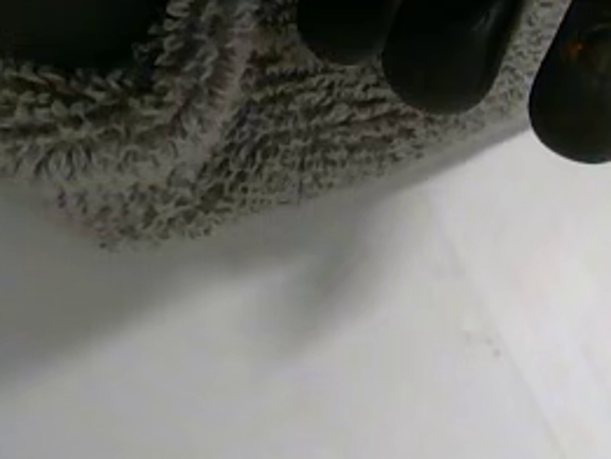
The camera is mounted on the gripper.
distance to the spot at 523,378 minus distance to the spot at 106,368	0.060m
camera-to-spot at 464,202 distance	0.204m
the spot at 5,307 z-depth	0.126m
